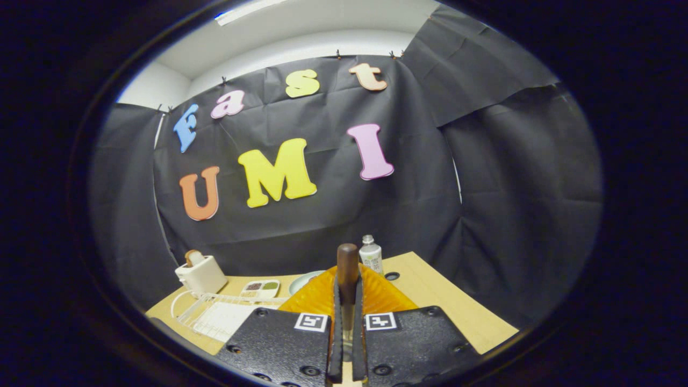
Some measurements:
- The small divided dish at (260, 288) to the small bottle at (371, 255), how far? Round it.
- 48 cm.
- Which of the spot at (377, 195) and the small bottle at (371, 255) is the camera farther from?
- The spot at (377, 195).
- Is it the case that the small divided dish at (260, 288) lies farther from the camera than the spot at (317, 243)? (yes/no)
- No.
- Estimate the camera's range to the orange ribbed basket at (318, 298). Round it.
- 9 cm.
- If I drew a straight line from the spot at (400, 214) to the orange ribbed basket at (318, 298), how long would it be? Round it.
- 74 cm.
